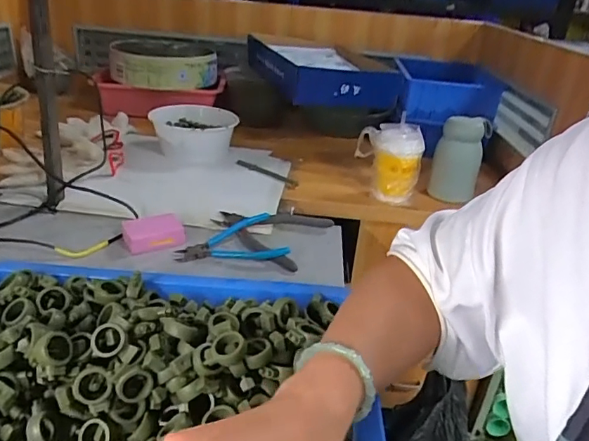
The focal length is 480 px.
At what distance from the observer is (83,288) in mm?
440

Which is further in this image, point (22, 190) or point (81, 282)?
point (22, 190)

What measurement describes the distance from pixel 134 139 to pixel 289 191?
0.402 meters

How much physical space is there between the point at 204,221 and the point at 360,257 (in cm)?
29.0

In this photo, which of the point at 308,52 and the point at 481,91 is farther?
the point at 308,52

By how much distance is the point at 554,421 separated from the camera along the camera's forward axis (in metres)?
0.317

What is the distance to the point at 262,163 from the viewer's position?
949 millimetres

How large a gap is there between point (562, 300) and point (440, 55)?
107.1 cm

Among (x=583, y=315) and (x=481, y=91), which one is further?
(x=481, y=91)

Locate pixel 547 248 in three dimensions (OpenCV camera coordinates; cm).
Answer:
(15.9, 1.8, 30.5)

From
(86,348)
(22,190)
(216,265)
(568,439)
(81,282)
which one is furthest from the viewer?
(22,190)

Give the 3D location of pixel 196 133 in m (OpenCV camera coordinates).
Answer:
(-0.179, -0.160, 0.881)

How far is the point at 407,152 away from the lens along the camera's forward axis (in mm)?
788

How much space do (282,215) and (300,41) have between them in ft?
2.012

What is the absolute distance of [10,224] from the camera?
0.693 metres

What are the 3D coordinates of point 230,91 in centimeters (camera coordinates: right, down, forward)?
(-15.0, -30.1, 112.9)

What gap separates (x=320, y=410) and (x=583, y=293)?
6.80 inches

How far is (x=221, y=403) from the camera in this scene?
37.4cm

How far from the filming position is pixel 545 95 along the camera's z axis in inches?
32.44

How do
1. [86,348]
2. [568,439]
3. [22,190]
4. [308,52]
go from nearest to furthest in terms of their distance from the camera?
[568,439] → [86,348] → [22,190] → [308,52]

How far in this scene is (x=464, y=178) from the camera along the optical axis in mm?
844

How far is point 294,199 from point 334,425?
22.61 inches

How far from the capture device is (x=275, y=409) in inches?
10.08
